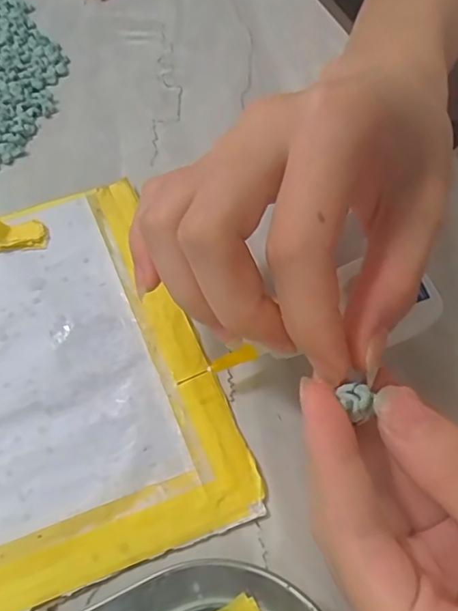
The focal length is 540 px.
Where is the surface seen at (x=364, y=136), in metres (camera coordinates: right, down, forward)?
(0.034, -0.042, 0.145)

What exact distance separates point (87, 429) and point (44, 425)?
0.051ft

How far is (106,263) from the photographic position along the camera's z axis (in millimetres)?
223

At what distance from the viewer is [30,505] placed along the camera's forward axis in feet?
0.568

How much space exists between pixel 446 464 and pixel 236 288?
0.229 feet

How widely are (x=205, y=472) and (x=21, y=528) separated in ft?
0.210

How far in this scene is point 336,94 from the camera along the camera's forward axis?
0.147 meters

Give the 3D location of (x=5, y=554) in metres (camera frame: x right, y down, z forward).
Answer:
(-0.072, 0.081, 0.165)

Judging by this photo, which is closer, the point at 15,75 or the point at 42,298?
the point at 42,298

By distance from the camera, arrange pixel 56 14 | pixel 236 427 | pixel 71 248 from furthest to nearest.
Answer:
pixel 56 14, pixel 71 248, pixel 236 427

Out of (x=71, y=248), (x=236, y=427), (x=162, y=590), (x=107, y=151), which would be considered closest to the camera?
(x=162, y=590)

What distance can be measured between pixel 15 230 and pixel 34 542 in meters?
0.124

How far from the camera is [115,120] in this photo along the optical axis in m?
0.273

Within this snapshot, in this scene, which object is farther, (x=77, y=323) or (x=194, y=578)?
(x=77, y=323)

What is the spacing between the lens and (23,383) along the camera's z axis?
0.193m

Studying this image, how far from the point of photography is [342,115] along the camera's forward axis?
0.145 m

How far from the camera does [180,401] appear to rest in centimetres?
19.8

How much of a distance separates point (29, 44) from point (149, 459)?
0.755 ft

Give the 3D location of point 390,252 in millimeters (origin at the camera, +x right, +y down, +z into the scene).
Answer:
(46, -15, 163)

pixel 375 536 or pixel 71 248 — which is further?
pixel 71 248

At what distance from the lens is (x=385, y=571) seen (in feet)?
0.425

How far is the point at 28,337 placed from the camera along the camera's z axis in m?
0.203

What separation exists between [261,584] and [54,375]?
102 millimetres
